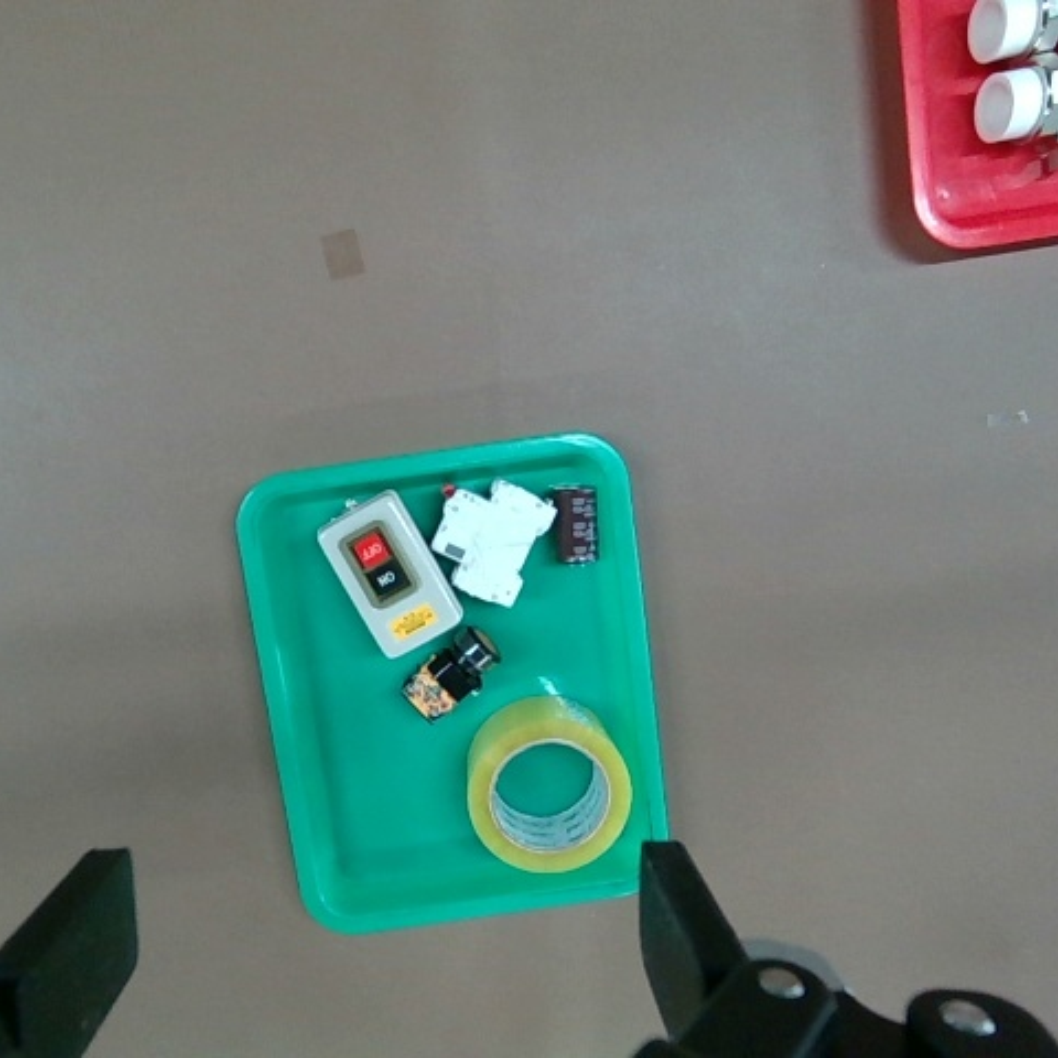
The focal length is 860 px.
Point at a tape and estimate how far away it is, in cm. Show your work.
Pixel: (554, 843)
Edges: (496, 715), (592, 858)
Apparent span = √((592 − 496)² + (858 − 715)²) = 172 px
Actual span ≈ 11.6 cm
Distance from the camera = focal length × actual span ÷ apparent span = 860 × 11.6 ÷ 172 = 58.0 cm
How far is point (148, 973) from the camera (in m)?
0.640
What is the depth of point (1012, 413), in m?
0.593
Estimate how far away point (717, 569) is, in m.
0.605
